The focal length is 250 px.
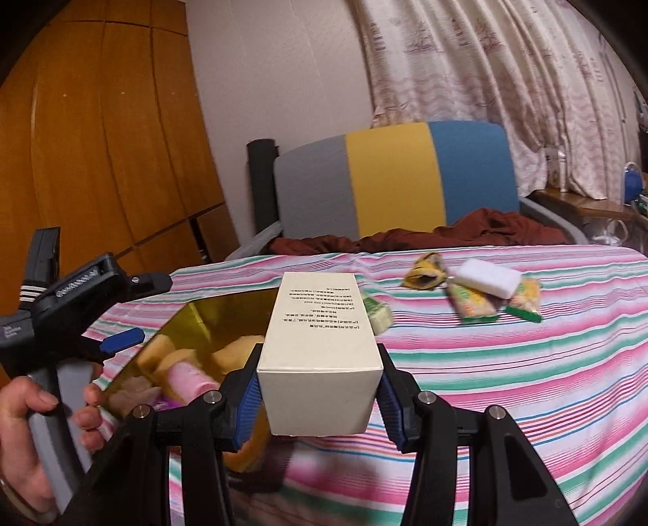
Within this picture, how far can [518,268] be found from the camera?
35.6cm

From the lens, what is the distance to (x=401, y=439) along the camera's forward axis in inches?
2.49

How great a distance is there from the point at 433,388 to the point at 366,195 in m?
0.918

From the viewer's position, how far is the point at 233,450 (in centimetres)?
6.2

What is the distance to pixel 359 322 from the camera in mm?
120

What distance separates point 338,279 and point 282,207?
1.078 meters

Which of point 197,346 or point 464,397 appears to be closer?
point 464,397

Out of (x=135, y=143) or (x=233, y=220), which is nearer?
(x=135, y=143)

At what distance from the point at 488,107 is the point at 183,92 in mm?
1722

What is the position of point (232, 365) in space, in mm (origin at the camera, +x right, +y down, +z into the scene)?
(-100, 98, 269)

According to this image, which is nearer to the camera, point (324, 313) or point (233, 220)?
point (324, 313)

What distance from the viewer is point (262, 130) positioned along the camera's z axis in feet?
4.026

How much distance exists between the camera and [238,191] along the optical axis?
1.471 meters

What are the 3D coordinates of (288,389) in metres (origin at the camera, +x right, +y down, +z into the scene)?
(-0.012, 0.044, 0.096)

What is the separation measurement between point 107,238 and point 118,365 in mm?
682

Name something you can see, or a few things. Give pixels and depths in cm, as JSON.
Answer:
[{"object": "striped cloth", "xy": [506, 384], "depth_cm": 18.3}]

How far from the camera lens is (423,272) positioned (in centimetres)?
35.9

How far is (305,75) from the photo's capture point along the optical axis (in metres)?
1.009
